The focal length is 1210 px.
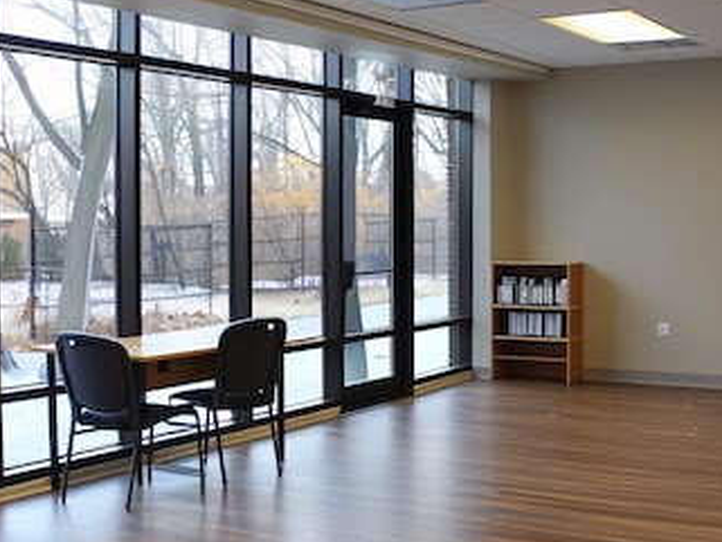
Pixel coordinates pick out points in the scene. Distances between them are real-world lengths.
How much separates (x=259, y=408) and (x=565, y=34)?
3.40m

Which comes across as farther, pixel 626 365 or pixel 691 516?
pixel 626 365

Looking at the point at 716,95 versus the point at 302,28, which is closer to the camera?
the point at 302,28

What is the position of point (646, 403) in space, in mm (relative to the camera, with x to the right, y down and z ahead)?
(2196, 1021, 9330)

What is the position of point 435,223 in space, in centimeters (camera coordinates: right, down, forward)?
(64, -40, 1042)

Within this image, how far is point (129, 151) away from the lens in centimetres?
719

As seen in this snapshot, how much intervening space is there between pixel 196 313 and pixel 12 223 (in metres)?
1.57

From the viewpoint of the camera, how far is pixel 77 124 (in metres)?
6.93

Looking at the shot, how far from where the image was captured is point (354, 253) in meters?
9.29

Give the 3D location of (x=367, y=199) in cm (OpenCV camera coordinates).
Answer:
(5, -56, 948)

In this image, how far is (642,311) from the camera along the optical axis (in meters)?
10.4

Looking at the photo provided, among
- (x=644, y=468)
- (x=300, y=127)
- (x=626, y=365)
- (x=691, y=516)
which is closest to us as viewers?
(x=691, y=516)

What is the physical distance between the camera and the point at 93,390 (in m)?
6.19

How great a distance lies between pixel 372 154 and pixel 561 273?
7.10 feet

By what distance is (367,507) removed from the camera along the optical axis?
19.9 ft

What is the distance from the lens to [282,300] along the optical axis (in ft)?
28.0

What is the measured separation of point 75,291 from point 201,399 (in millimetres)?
955

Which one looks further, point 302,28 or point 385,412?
point 385,412

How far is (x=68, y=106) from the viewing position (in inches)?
271

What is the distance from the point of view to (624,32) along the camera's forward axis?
860 centimetres

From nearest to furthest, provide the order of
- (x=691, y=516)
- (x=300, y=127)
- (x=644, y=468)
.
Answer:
(x=691, y=516) < (x=644, y=468) < (x=300, y=127)

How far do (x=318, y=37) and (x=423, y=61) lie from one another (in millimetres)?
1537

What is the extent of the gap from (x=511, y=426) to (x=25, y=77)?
398cm
